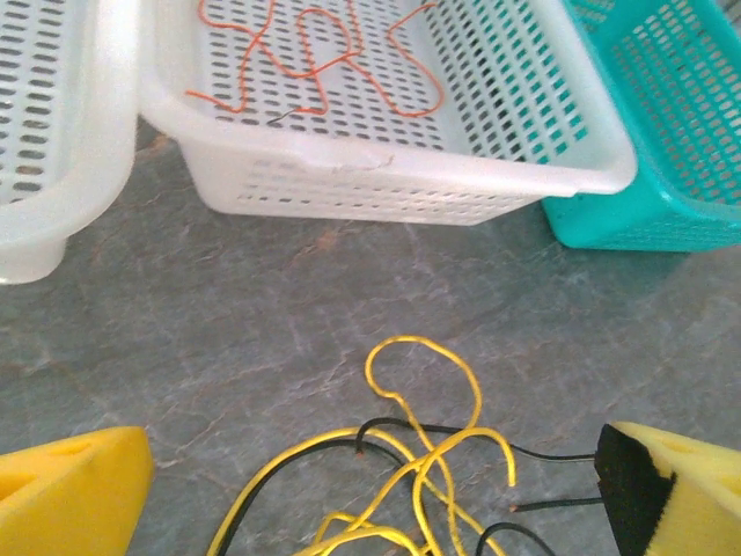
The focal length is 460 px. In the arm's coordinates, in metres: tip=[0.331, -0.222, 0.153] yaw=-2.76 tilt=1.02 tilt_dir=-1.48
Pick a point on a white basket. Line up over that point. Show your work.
White basket: pixel (526, 127)
Where the gripper would land: (244, 492)
Gap right in the image ≈ 0.149 m
Gap up in the image ≈ 0.227 m
Image right, in the arm's axes = (cos(yaw), sin(yaw)) = (cos(-2.76), sin(-2.76)) = (-0.928, -0.372)
Image up, in the arm's axes = (-sin(yaw), cos(yaw)) = (0.372, -0.928)
Move = gap right · image right + gap up · image up = 0.149 · (-0.928, -0.372) + 0.227 · (0.372, -0.928) = (-0.054, -0.266) m
Goal = tip + move = (0.331, -0.222) + (-0.054, -0.266) = (0.277, -0.488) m
Length of the move = √((-0.054)² + (-0.266)²) = 0.271 m
Lined up already (within 0.02 m)? 0.271 ≥ 0.02, so no
